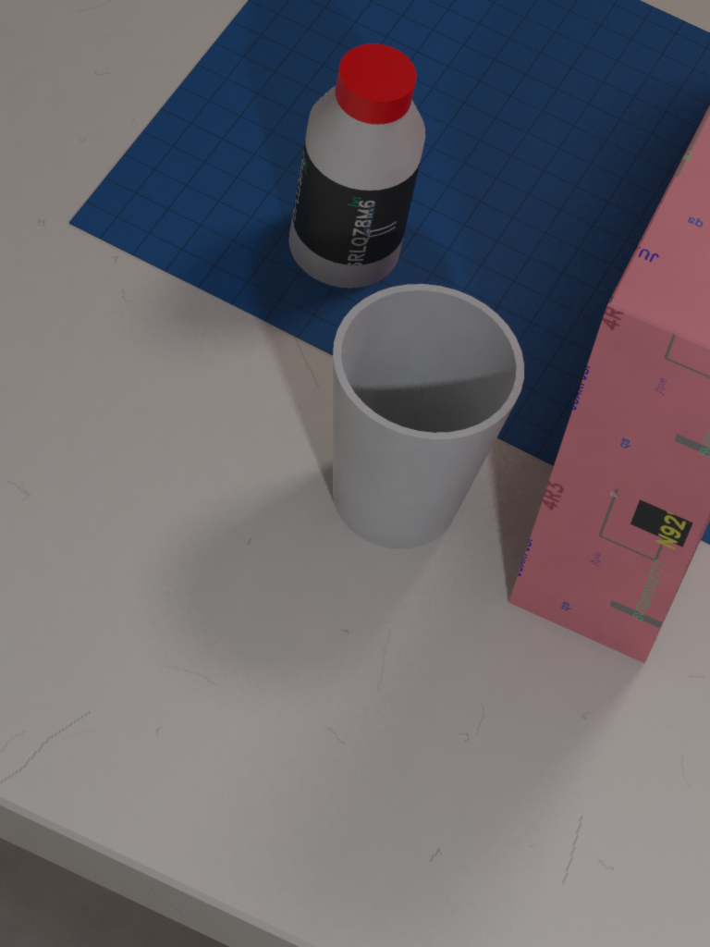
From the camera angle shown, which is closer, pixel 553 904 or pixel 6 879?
pixel 553 904

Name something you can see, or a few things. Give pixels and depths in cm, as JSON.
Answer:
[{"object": "cup", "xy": [418, 386], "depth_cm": 102.9}]

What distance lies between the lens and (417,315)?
1001 millimetres

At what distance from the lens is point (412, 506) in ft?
3.280

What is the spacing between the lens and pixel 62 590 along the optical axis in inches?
39.46

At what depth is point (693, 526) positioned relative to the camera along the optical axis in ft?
3.085

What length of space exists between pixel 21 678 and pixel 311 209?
229mm

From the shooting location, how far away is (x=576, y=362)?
1093 millimetres

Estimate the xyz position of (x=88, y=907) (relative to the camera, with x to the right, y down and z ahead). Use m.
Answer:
(-0.186, 0.302, 1.864)

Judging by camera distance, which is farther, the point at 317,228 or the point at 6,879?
the point at 6,879

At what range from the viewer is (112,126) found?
113.5cm

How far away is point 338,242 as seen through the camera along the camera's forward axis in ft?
3.534

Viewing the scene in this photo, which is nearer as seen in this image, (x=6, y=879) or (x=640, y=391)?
(x=640, y=391)

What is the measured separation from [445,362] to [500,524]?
0.072 meters

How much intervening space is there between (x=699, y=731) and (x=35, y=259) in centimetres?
32.9

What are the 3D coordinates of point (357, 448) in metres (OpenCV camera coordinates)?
(0.001, -0.009, 0.981)

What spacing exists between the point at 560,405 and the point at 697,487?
6.45 inches

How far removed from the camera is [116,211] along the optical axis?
1.108 m
